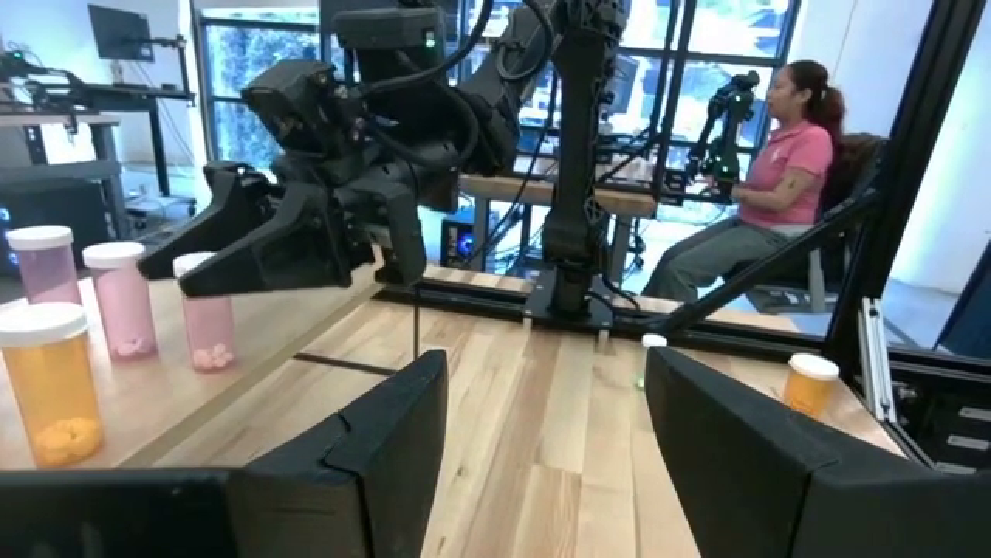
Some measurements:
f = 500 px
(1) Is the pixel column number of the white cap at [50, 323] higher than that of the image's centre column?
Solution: No.
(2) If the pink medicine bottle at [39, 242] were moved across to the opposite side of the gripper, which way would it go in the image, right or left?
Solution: Right.
